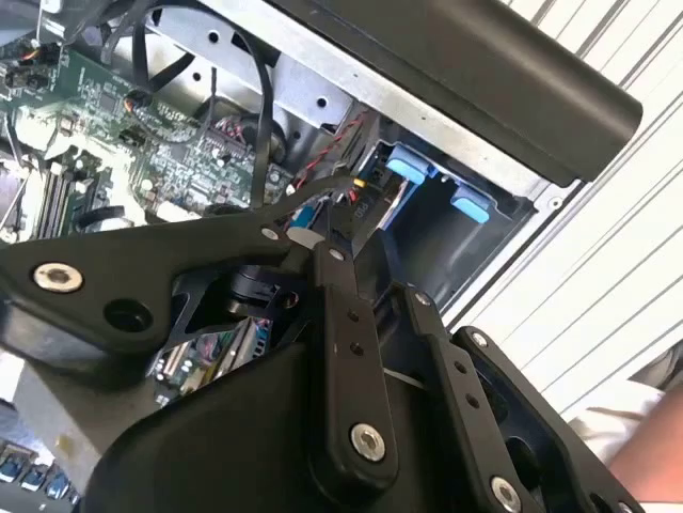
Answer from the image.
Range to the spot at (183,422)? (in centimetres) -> I'd estimate 6.1 centimetres.
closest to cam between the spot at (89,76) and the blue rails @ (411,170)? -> The blue rails @ (411,170) is nearer.
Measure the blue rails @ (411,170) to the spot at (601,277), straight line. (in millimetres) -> Close to 288 millimetres.
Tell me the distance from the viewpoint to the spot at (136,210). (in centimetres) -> Roughly 23.0 centimetres from the viewpoint.
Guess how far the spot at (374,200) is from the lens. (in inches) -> It's 6.9 inches away.
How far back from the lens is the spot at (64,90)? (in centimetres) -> I'd say 30.3 centimetres.
